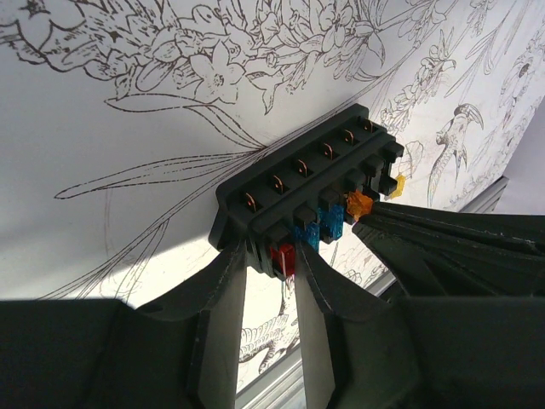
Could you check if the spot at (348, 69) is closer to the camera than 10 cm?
no
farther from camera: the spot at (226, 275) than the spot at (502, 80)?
no
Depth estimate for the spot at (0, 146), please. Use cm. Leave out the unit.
8.5
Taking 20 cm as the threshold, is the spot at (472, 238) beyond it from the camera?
no
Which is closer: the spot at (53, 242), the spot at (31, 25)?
spot at (31, 25)
